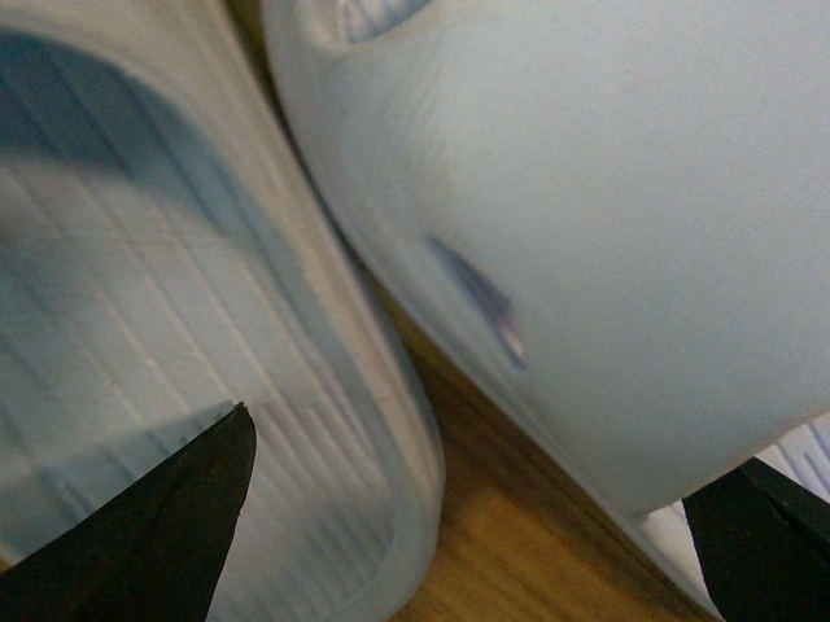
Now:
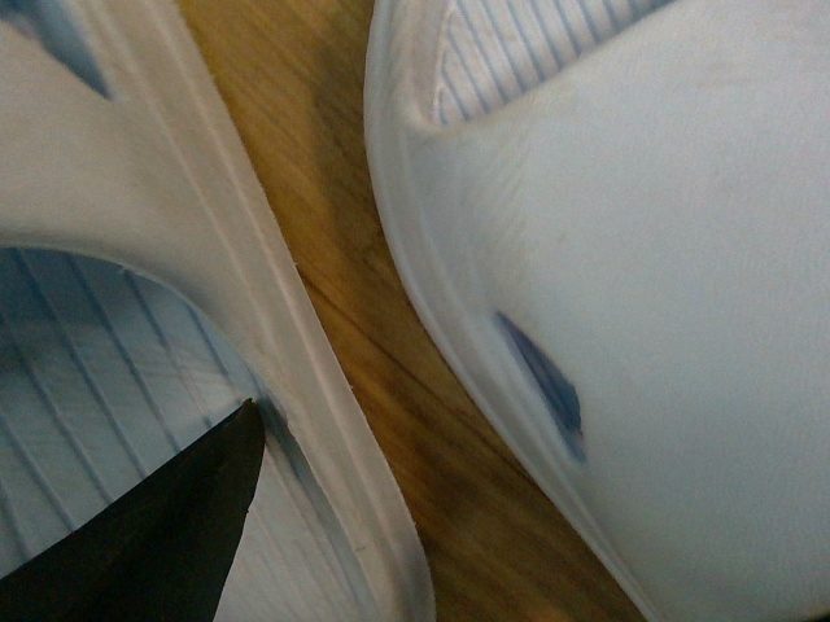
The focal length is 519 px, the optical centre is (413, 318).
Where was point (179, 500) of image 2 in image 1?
on the gripper
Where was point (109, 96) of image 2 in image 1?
out of view
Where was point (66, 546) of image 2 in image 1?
on the gripper
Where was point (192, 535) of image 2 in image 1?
on the gripper
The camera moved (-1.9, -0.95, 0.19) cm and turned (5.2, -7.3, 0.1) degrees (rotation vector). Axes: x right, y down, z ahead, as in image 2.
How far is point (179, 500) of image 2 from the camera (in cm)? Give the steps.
Same point in image 1: it moves with the camera, so can't triangulate
Depth ≈ 7.2 cm
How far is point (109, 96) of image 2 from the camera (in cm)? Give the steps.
Same point in image 1: out of view, so can't triangulate
Depth ≈ 8.0 cm
